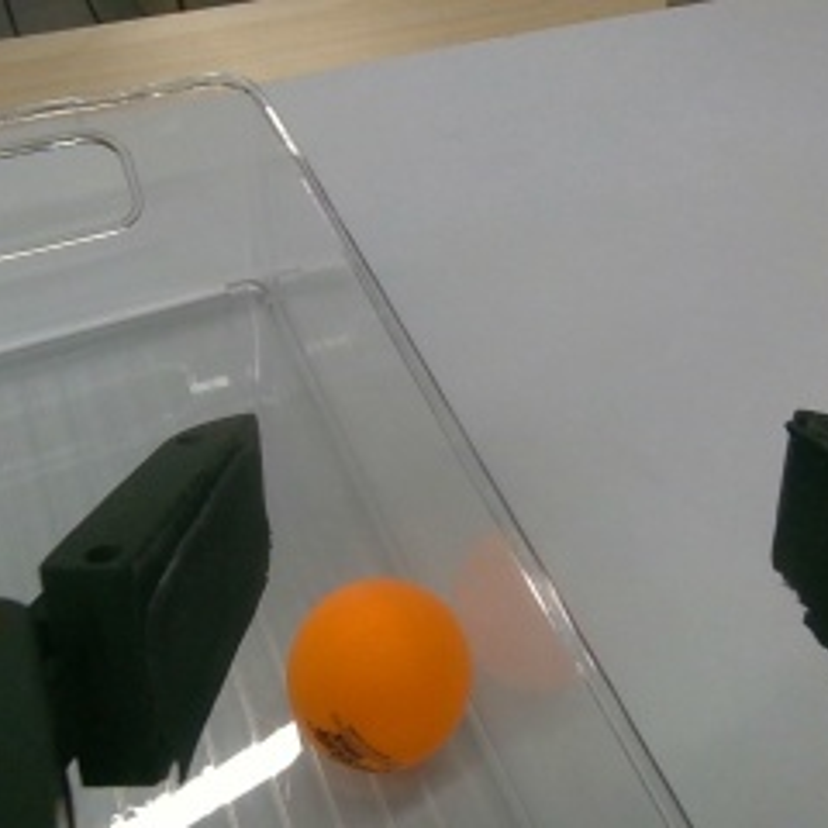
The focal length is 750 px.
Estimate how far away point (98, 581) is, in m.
0.065
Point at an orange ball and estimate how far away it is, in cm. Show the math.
Position in the image: (381, 674)
Endpoints: (379, 581), (379, 771)
Apparent size = 771 - 581 = 190 px
Real size: about 3.9 cm
Depth = focal length * real size / apparent size = 750 * 3.9 / 190 = 15.4 cm
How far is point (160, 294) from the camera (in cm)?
25.0
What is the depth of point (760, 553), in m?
0.222
